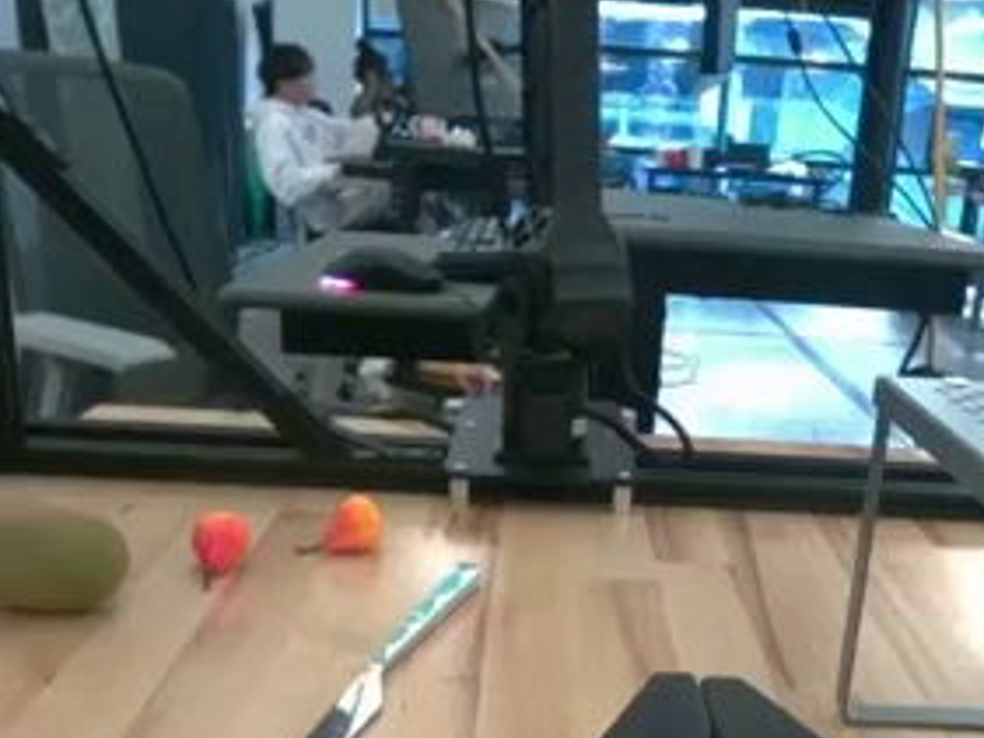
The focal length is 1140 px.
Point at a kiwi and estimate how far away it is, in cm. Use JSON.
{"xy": [50, 557], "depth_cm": 53.7}
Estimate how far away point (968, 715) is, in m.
0.52
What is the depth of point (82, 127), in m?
1.67
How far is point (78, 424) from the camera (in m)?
0.79
